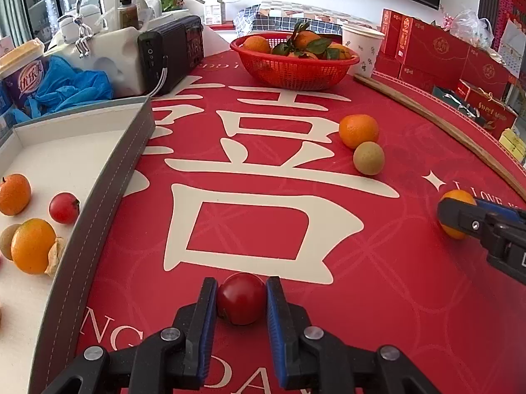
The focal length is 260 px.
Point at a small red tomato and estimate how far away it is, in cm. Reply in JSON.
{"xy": [242, 293], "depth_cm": 10.5}
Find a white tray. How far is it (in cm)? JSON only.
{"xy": [85, 154], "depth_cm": 20.8}
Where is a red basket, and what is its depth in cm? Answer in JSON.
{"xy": [279, 71], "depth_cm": 24.9}
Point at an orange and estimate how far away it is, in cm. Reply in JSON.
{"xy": [356, 128], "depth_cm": 18.1}
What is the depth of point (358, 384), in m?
0.063
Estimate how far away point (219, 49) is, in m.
0.399
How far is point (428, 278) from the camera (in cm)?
12.6
